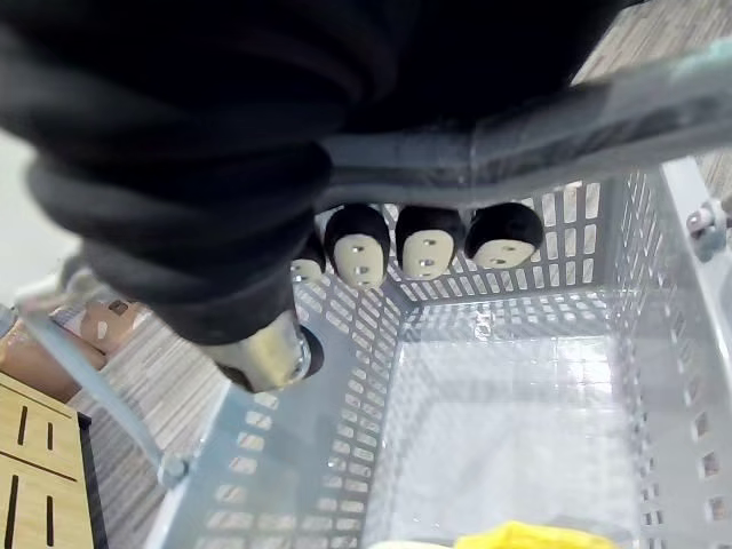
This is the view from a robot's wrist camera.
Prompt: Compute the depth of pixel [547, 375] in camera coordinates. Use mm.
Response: 315 millimeters

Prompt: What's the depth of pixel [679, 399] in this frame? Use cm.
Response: 14.1 centimeters

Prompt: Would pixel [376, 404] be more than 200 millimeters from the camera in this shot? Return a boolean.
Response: true

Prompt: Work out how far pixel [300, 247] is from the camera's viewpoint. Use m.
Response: 0.074 meters

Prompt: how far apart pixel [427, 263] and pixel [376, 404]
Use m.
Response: 0.273 meters

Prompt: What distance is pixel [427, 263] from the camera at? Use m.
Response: 0.105 meters

